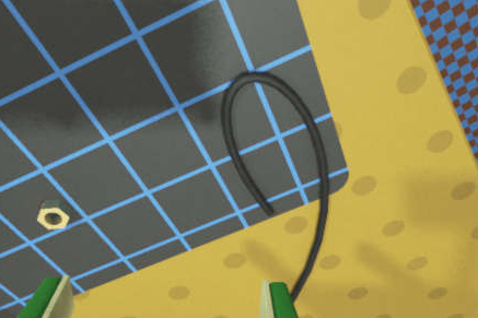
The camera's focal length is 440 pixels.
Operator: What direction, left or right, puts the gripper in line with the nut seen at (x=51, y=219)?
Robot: Left
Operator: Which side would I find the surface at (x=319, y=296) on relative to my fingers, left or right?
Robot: Right
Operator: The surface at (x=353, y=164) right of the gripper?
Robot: Yes
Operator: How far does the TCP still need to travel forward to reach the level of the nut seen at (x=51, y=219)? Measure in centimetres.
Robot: 11.3 cm
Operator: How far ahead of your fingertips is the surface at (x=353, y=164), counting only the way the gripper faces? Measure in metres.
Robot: 0.133 m
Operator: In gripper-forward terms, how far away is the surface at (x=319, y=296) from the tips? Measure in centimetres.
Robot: 16.2 cm
